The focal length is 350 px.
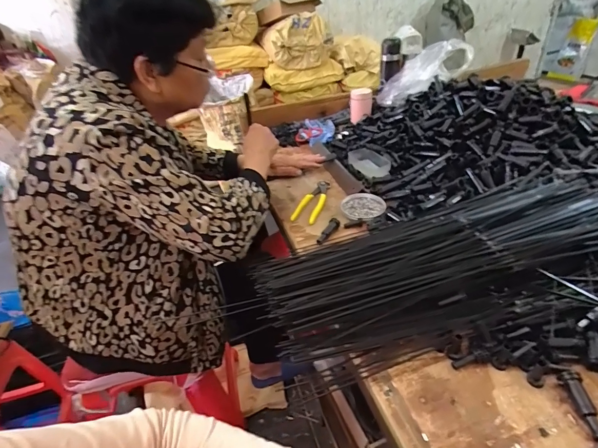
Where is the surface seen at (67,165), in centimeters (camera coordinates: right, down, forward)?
(-36.6, -9.3, 55.5)

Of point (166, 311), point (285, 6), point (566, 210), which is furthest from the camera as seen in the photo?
point (285, 6)

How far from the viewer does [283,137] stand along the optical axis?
3.587 ft

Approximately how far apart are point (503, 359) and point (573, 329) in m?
0.10

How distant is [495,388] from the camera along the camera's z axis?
415mm

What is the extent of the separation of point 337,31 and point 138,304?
2438 mm

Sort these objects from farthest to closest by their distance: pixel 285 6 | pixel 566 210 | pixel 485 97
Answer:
pixel 285 6 → pixel 485 97 → pixel 566 210

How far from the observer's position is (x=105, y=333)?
69.5 centimetres

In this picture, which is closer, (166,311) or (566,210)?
(566,210)

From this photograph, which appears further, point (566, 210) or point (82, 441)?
point (566, 210)

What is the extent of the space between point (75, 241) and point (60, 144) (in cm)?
18.0

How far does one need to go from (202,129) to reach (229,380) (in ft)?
4.95

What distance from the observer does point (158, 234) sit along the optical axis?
596 millimetres

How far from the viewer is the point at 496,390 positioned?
41.3cm

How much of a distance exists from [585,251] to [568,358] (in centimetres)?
14.8

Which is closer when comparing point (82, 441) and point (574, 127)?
point (82, 441)

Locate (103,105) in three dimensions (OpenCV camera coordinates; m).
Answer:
(-0.310, -0.188, 0.556)

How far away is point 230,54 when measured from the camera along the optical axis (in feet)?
6.73

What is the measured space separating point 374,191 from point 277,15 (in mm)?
1660

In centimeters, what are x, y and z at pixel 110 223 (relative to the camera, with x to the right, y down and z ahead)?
(-33.9, 0.0, 62.9)

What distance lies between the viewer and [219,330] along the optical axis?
0.78 m

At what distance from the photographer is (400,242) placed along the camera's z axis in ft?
2.11

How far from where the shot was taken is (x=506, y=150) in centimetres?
73.4
